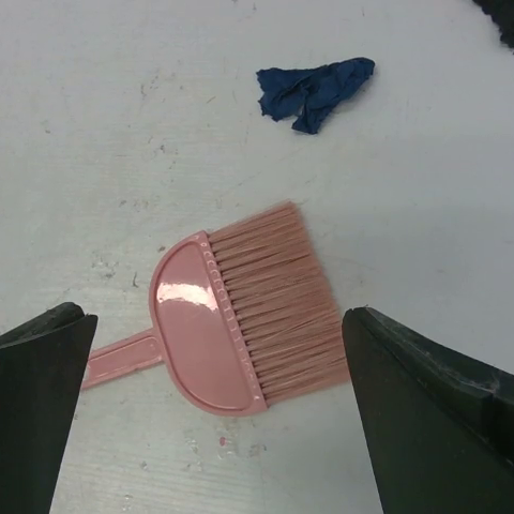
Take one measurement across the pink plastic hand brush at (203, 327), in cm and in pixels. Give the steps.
Physical size ≈ 11.6 cm
Opposite edges: (175, 245), (234, 415)
Size in the image = √((234 - 175)² + (415 - 245)²) = 180 px
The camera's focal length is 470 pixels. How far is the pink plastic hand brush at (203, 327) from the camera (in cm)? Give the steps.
Depth = focal length × physical size / size in the image = 470 × 11.6 / 180 = 30.3 cm
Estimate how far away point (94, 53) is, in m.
0.360
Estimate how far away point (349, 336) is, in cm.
14.6
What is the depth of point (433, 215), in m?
0.298
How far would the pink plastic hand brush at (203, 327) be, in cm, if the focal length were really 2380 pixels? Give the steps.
Depth = focal length × physical size / size in the image = 2380 × 11.6 / 180 = 153.4 cm
